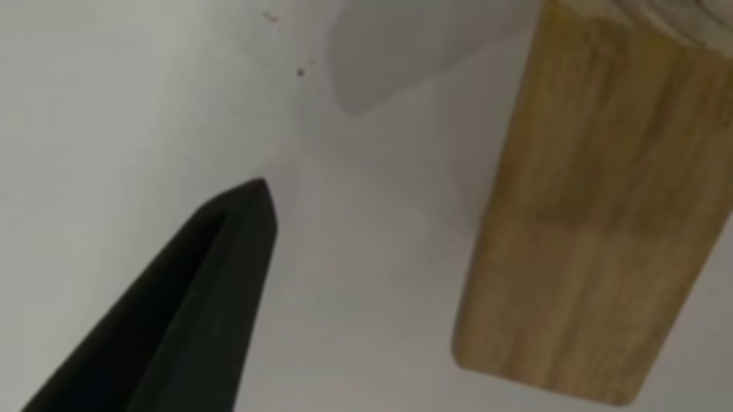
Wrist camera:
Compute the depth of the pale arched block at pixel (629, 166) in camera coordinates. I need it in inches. 3.9 inches
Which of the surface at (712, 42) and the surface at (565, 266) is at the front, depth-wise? the surface at (712, 42)
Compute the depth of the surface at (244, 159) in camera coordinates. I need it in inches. 6.1 inches
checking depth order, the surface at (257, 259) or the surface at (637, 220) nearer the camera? the surface at (637, 220)
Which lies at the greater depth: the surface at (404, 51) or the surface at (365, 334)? the surface at (365, 334)
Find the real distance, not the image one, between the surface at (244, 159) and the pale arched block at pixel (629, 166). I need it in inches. 3.0 inches
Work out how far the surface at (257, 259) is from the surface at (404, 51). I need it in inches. 1.5 inches
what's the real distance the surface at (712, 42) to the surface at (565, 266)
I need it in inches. 1.4 inches
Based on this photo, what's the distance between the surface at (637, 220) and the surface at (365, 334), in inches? 3.3 inches
